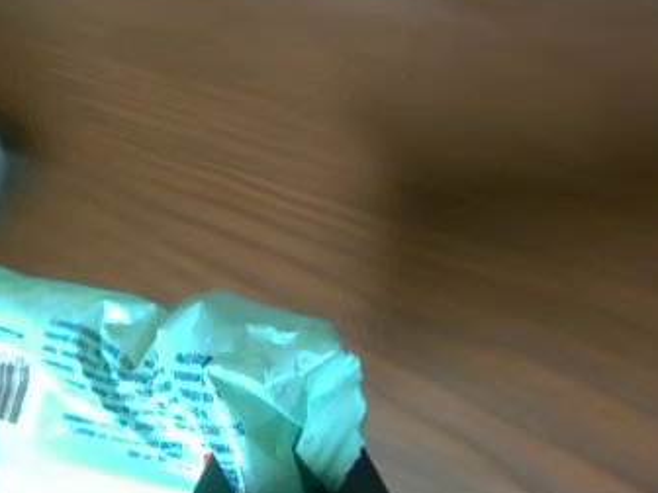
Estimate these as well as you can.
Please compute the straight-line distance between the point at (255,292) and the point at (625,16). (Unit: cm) The distance is about 18.8 centimeters.
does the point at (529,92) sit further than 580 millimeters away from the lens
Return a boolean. False
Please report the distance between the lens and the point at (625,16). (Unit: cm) Estimated at 26.4 centimeters.
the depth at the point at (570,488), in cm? About 23.3 centimeters from the camera.
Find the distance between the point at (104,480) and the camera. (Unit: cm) Estimated at 11.4 centimeters.
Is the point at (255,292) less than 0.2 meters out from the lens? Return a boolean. False
